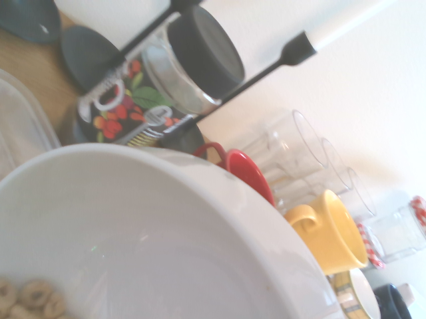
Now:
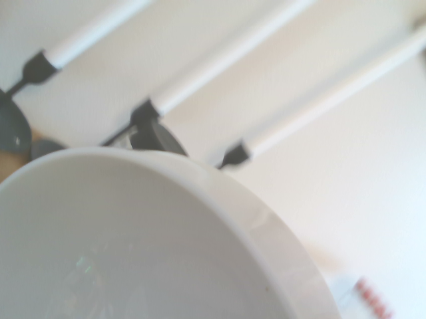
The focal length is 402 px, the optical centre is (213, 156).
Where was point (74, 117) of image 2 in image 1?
[107, 1]
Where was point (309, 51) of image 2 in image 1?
out of view
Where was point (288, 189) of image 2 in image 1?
[353, 90]
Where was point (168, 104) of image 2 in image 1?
out of view
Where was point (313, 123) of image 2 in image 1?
[395, 10]
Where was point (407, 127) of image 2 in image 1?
out of view
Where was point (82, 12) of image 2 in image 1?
out of view
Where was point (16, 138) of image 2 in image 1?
[44, 27]
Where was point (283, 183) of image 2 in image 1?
[347, 83]
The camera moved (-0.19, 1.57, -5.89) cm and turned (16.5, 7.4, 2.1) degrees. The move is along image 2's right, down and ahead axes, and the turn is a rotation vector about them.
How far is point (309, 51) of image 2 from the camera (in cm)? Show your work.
Same point in image 1: out of view, so can't triangulate
Depth by eye ≈ 53.6 cm
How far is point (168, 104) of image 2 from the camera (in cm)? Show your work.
Same point in image 1: out of view, so can't triangulate
Depth by eye ≈ 48.9 cm
